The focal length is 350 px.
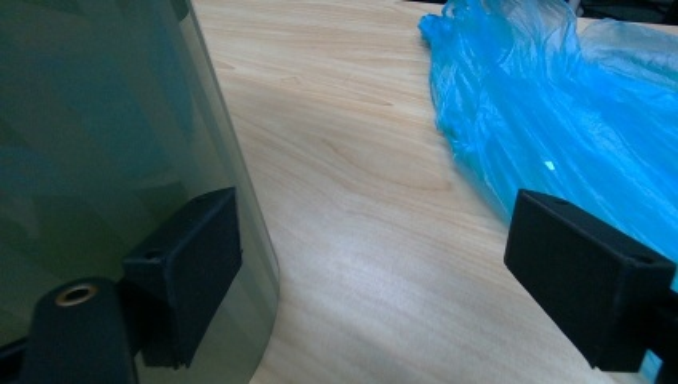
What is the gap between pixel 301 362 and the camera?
6.04 inches

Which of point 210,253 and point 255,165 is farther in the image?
point 255,165

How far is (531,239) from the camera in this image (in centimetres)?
8.9

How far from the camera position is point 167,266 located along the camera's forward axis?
0.062 meters

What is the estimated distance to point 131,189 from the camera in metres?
0.088

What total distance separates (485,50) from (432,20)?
85 mm

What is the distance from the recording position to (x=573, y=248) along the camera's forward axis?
2.92 inches

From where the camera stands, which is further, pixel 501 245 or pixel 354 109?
pixel 354 109

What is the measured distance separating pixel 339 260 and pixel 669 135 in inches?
8.10

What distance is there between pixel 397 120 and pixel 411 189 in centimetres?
6.9

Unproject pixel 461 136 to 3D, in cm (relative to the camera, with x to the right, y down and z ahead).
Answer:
(7.7, -3.4, 21.7)

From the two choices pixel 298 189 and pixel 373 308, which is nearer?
pixel 373 308

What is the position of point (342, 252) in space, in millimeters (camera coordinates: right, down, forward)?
(2, 33, 188)

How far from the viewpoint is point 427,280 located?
17.0 centimetres

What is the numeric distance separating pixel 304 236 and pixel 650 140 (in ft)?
0.685

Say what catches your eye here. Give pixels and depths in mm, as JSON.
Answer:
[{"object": "bin wall", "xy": [96, 120], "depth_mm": 78}, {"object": "blue plastic bag", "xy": [576, 103], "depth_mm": 227}]

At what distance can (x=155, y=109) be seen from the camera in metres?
0.090

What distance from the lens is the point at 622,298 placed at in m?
0.063
